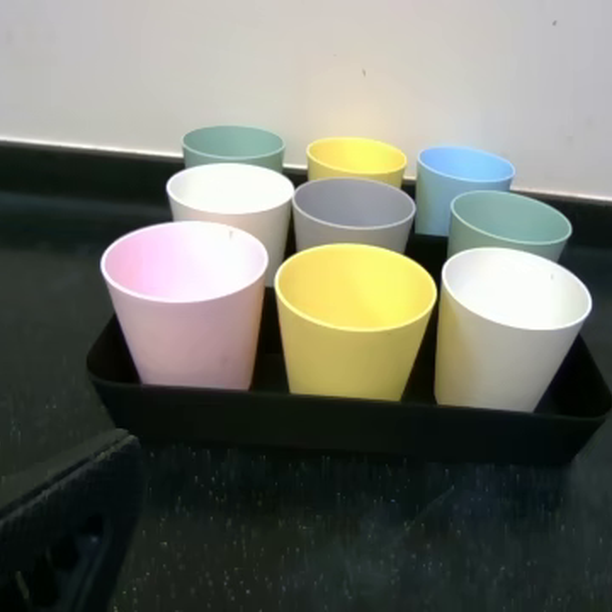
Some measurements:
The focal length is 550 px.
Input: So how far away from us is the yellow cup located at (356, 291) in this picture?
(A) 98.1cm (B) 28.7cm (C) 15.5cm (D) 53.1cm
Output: B
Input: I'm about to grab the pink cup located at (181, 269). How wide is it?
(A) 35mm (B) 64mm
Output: B
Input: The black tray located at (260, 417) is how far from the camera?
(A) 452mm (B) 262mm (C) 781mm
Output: B
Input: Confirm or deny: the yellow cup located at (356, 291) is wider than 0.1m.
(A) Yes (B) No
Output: B
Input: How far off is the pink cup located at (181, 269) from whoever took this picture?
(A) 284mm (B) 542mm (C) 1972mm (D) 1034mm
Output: A
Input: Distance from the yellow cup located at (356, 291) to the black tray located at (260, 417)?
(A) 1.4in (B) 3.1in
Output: B
